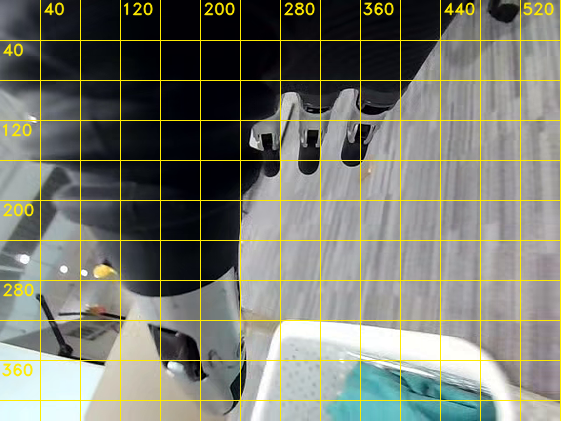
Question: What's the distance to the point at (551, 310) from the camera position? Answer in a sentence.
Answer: From the lens, the point at (551, 310) is about 51.6 cm away.

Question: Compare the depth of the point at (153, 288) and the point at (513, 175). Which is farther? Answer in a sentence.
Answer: Between the point at (513, 175) and the point at (153, 288), the one that lies farther from the camera is the point at (513, 175).

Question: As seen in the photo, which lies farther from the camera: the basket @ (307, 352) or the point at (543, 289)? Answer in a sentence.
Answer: In this photo, of the basket @ (307, 352) and the point at (543, 289), the more distant one is the point at (543, 289).

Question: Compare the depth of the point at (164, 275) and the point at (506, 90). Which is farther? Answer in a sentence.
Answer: Of the point at (164, 275) and the point at (506, 90), the one farther from the camera is the point at (506, 90).

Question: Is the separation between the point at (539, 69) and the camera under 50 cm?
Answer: no

